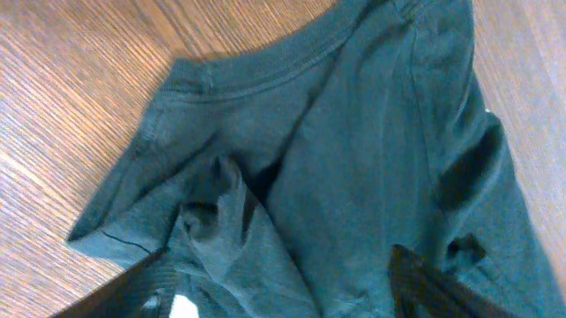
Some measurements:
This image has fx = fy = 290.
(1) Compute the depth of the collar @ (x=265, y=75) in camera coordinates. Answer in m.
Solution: 0.189 m
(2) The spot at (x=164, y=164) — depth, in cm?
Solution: 16.9 cm
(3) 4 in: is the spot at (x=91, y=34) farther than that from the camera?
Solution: yes
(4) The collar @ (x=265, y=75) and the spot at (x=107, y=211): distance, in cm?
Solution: 12.6 cm
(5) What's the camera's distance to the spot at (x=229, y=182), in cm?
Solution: 17.8 cm
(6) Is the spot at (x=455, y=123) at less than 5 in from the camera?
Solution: no
